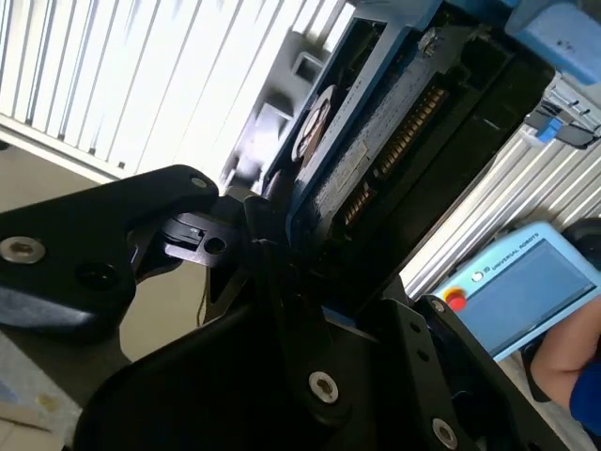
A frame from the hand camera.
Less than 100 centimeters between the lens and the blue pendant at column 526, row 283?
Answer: yes
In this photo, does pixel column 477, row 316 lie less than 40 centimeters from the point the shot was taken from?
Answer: no
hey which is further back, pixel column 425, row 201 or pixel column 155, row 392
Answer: Pixel column 425, row 201, it's more distant.
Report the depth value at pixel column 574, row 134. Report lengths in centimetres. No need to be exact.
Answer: 34 centimeters or so.
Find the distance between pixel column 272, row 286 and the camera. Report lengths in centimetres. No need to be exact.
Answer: About 8 centimeters from the camera.
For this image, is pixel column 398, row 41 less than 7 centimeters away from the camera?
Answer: no
